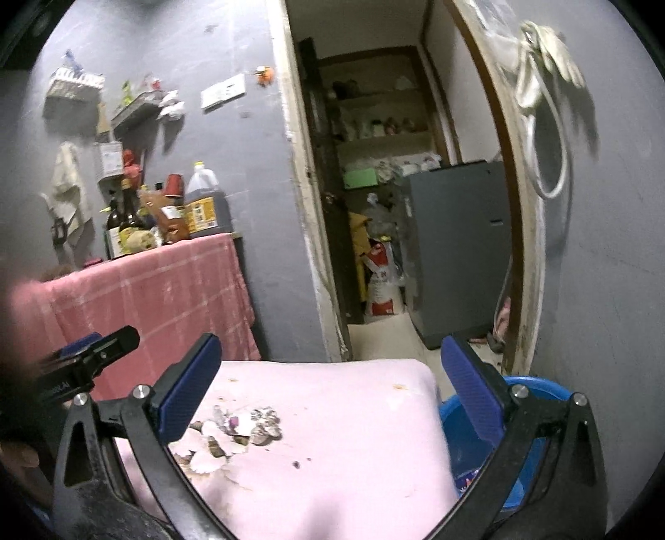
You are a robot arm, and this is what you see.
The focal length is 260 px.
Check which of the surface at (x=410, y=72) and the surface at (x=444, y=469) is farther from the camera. the surface at (x=410, y=72)
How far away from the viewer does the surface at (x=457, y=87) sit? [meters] ~1.165 m
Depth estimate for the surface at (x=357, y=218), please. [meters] ~1.644 m
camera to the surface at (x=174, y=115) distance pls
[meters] ~0.695 m
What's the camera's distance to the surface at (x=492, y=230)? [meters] ~0.976 m
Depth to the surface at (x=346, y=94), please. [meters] ~1.768 m
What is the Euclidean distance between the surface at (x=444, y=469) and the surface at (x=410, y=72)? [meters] ~2.362 m
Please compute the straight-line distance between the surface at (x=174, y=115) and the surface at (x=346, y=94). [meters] ~1.544 m
